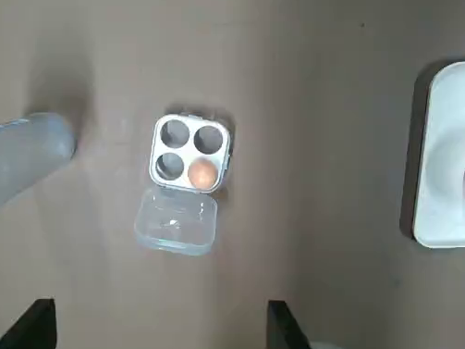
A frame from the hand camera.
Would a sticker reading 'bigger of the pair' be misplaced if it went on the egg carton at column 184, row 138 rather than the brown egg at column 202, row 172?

no

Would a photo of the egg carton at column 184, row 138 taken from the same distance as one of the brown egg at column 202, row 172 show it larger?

yes

